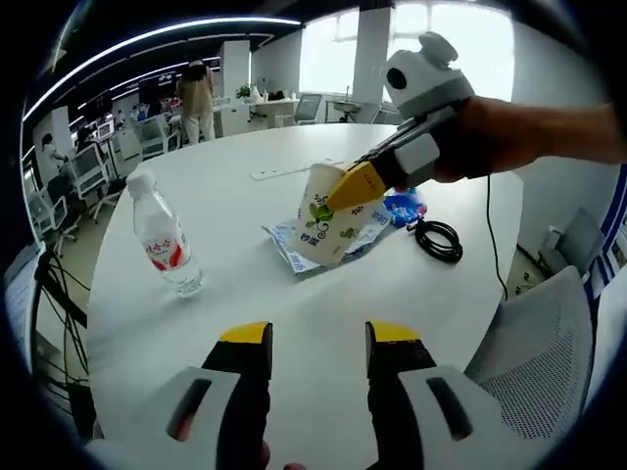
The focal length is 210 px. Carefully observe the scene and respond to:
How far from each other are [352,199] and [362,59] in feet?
11.131

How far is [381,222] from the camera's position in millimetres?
362

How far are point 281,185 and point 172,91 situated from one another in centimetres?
324.0

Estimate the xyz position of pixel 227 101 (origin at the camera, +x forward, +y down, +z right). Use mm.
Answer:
(3298, -2704, -1886)

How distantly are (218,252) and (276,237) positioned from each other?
0.101 m

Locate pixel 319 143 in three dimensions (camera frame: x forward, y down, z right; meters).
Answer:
(0.797, -0.370, 0.000)

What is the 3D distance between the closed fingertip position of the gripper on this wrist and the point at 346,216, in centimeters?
8.2

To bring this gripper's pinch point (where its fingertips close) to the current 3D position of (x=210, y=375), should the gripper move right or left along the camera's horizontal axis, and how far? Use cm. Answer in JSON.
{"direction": "left", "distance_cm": 3.4}

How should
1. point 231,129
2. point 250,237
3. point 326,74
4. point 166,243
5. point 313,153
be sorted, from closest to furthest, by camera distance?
1. point 166,243
2. point 250,237
3. point 313,153
4. point 231,129
5. point 326,74

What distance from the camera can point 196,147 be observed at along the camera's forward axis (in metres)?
0.769

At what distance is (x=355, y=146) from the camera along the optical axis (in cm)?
80.2

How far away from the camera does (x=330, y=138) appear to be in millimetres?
877

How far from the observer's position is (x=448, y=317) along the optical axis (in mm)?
232

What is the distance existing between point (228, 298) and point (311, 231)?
157mm

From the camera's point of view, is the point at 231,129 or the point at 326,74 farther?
the point at 326,74

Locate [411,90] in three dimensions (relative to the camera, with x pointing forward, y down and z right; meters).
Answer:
(0.135, -0.124, 0.080)

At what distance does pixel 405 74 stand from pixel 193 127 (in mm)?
2785

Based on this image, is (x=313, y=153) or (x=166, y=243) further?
(x=313, y=153)

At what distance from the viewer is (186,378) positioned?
0.045m

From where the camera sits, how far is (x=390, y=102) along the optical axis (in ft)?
7.736

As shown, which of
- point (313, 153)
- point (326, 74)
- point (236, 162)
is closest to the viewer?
point (236, 162)

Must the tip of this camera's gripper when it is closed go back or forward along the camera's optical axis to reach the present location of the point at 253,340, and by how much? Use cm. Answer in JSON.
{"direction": "back", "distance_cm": 4.2}

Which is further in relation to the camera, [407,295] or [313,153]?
[313,153]

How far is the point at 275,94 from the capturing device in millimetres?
3004

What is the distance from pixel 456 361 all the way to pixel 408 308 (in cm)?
10.5

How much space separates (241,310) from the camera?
0.757 feet

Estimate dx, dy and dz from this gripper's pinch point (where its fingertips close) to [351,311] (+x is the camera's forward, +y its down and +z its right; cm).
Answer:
(11.9, 4.8, 4.2)
